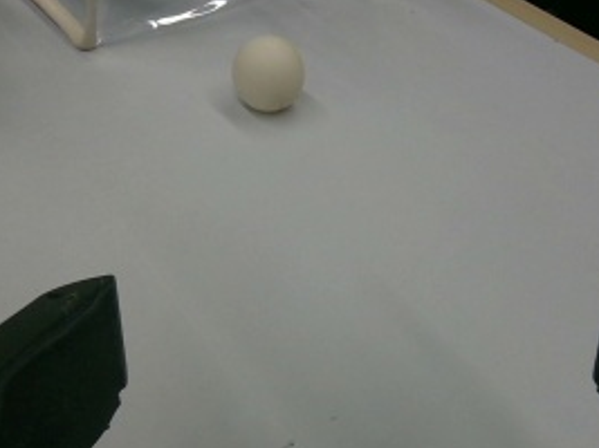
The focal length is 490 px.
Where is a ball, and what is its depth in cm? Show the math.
Location: (270, 72)
Edges: (232, 75), (303, 75)
Span in the image = 303 - 232 = 71 px
Physical span: about 3.9 cm
Depth = focal length * physical span / span in the image = 490 * 3.9 / 71 = 26.9 cm
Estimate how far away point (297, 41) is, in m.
0.334
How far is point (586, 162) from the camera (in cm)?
29.1
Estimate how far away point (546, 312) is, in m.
0.215
